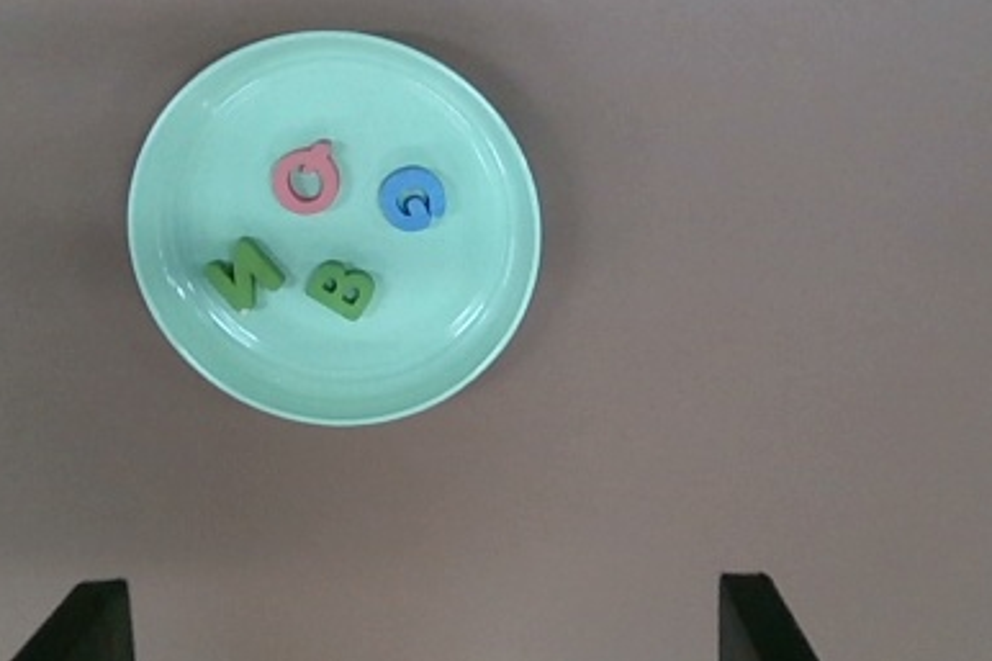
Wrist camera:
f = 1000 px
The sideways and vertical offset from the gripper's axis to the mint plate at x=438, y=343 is 1.4 cm left and 3.9 cm down.
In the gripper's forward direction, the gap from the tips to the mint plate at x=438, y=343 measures 34.8 cm.
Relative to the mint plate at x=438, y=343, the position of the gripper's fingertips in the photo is lower.
